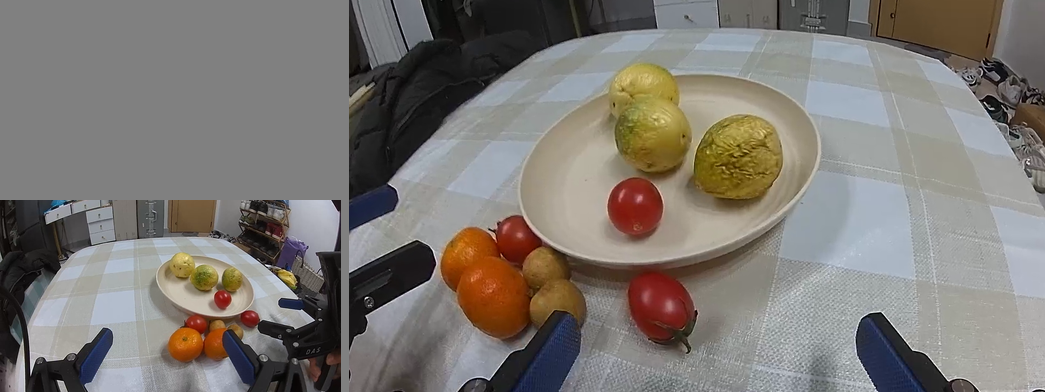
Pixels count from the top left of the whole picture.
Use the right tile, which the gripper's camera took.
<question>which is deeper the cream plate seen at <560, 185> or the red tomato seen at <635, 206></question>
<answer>cream plate</answer>
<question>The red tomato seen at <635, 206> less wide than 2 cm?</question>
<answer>no</answer>
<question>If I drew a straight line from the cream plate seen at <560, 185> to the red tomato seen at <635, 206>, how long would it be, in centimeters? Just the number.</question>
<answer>8.7</answer>
